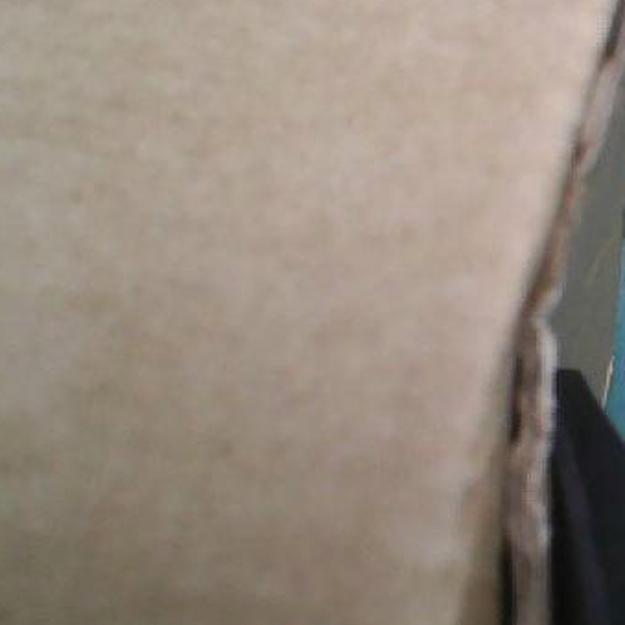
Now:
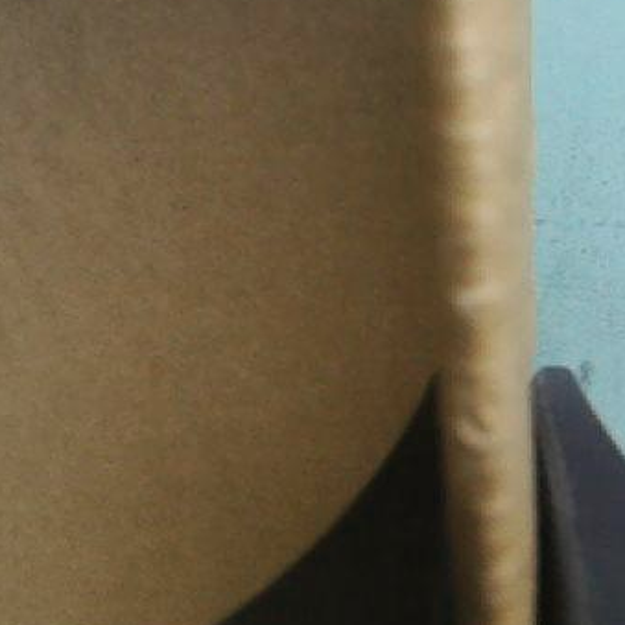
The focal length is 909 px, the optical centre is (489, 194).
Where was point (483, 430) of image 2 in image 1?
moved
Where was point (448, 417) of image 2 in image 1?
on the gripper
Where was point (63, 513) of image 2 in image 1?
out of view
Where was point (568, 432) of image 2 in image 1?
on the gripper
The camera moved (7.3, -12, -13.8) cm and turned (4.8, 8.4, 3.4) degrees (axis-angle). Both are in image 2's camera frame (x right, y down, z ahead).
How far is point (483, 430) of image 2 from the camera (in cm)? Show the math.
In image 1: it moved, so can't triangulate
Estimated depth ~ 10.1 cm
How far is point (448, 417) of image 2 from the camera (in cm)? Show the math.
In image 1: it moves with the camera, so can't triangulate
Estimated depth ~ 10.2 cm
